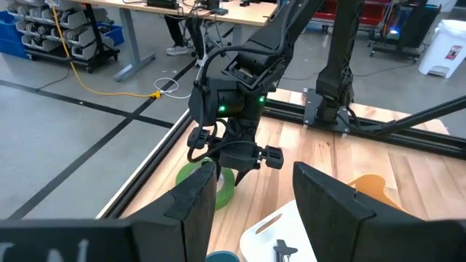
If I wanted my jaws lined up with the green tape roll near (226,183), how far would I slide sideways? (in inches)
Left by 1 in.
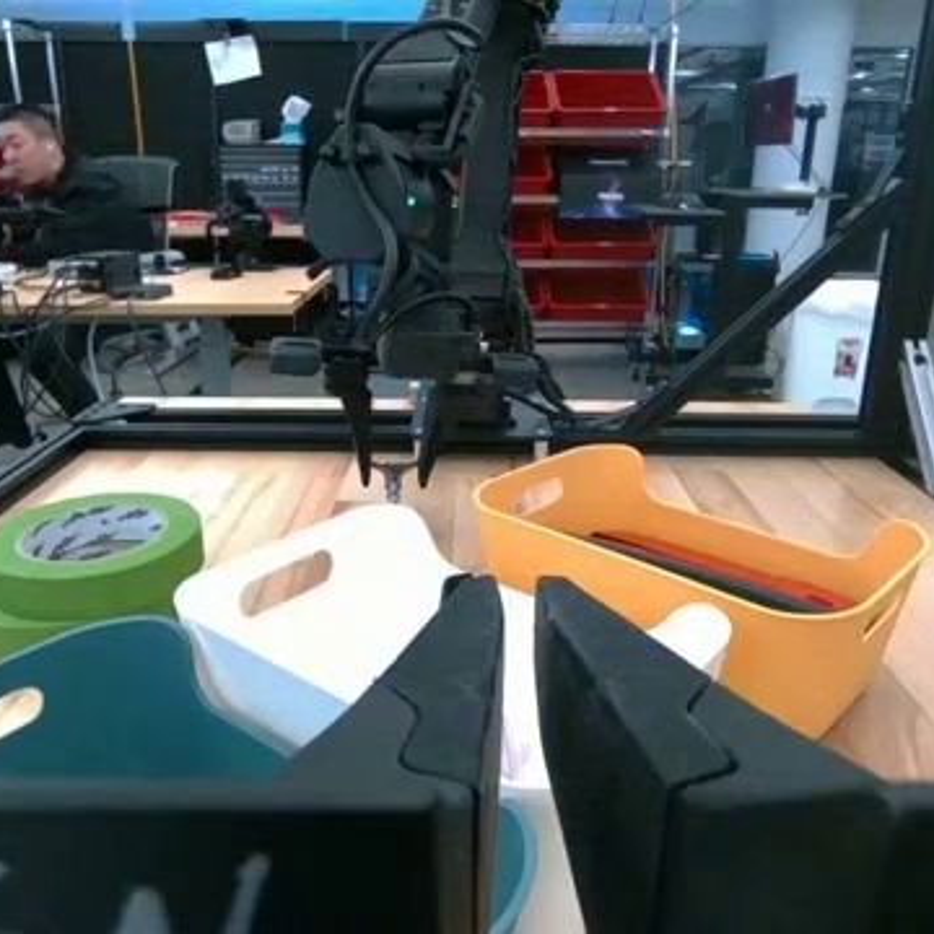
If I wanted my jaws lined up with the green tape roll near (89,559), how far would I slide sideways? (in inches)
Left by 8 in.
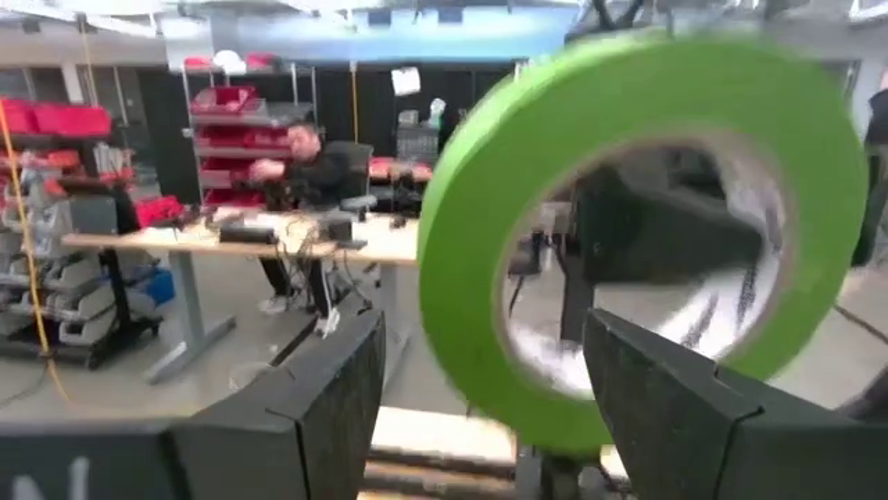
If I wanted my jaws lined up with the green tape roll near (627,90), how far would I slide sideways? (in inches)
Right by 1 in.
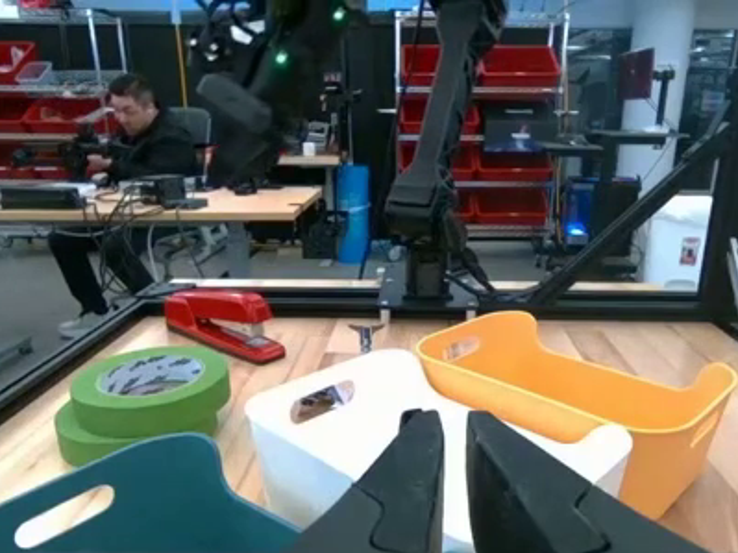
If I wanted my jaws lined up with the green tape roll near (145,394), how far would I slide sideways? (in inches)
Left by 8 in.
